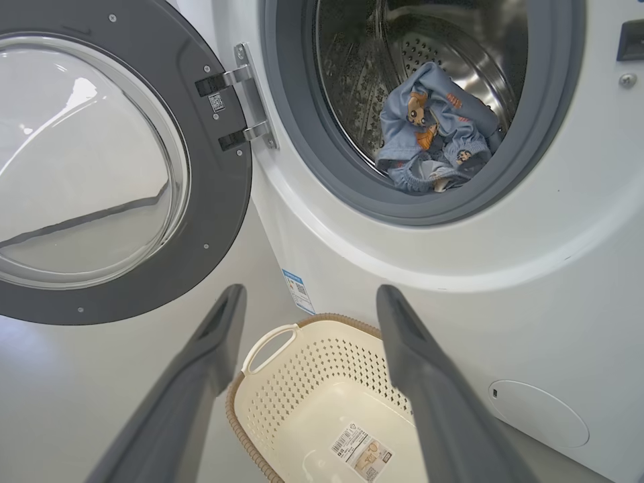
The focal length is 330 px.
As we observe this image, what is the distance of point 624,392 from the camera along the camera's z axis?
0.883 ft

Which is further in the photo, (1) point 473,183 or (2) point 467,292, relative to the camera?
(2) point 467,292

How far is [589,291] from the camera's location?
24.8 cm

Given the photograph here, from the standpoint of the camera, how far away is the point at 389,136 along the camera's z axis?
40.0 centimetres

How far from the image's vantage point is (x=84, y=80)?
32.1 cm

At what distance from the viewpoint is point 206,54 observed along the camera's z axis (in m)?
0.370

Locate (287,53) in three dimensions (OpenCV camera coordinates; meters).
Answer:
(-0.039, -0.213, 0.367)

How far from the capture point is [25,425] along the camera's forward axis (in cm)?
58.2

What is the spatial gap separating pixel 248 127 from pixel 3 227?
0.989 feet

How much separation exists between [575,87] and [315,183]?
28.7 cm

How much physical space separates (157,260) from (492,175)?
0.407 metres

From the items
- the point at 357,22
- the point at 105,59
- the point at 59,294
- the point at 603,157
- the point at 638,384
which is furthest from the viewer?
the point at 357,22

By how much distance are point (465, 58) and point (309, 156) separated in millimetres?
316

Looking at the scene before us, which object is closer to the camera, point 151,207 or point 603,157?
point 603,157

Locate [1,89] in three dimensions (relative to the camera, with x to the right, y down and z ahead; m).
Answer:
(-0.318, -0.152, 0.293)

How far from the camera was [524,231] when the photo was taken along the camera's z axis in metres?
0.276

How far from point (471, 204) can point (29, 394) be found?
90.9cm

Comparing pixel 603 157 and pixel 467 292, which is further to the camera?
pixel 467 292

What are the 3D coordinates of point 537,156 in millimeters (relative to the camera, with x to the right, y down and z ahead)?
(156, -61, 244)

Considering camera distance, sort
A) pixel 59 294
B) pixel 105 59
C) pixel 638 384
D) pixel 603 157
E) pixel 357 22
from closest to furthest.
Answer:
pixel 603 157 < pixel 638 384 < pixel 105 59 < pixel 59 294 < pixel 357 22

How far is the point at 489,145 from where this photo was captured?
14.37 inches

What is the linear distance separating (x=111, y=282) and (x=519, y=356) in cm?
48.8

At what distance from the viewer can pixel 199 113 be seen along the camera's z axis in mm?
387
